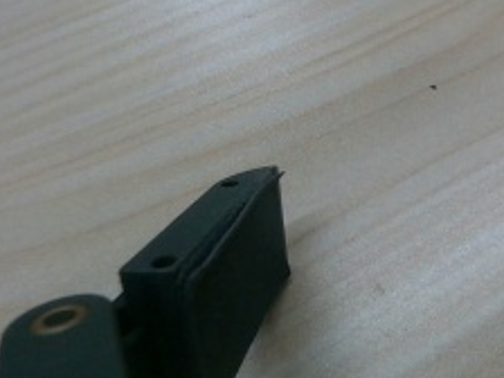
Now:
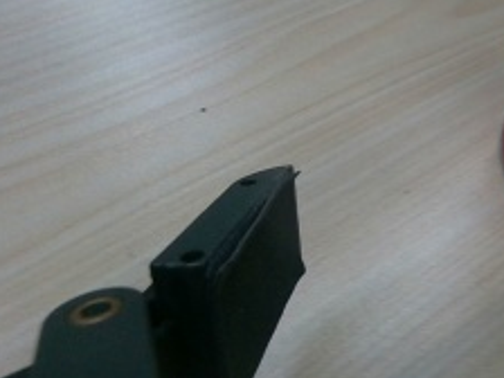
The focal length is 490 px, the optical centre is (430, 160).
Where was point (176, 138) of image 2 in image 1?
[406, 126]
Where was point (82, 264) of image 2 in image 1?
[318, 297]
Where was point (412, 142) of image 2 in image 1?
out of view
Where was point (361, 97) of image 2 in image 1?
out of view
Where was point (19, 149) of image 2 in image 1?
[219, 130]
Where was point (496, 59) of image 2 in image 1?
out of view
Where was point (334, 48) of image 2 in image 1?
out of view
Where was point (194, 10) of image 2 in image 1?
out of view
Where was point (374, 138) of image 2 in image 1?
out of view
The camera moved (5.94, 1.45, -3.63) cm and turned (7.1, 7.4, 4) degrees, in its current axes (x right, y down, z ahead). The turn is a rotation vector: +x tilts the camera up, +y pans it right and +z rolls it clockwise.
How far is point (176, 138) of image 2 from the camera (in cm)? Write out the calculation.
In image 1: (406, 126)
Lens distortion: small
Corrected for the turn = (406, 126) rotated by (-7.1, -7.4, -4) degrees = (342, 191)
Parallax in x = 342 - 176 = 166 px
Pixels from centre = 342 - 430 = -88 px
Depth = (focal length * move right - pixels from centre * move ahead) / parallax = (490 * 5.94 - (-88) * (-3.63)) / 166 = (2910.6 - 319.44) / 166 = 2591.16 / 166 = 15.6 cm
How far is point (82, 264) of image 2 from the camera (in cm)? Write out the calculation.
In image 1: (318, 297)
Lens distortion: small
Corrected for the turn = (318, 297) rotated by (-7.1, -7.4, -4) degrees = (255, 383)
Parallax in x = 255 - 82 = 173 px
Pixels from centre = 255 - 430 = -175 px
Depth = (focal length * move right - pixels from centre * move ahead) / parallax = (490 * 5.94 - (-175) * (-3.63)) / 173 = (2910.6 - 635.25) / 173 = 2275.35 / 173 = 13.2 cm
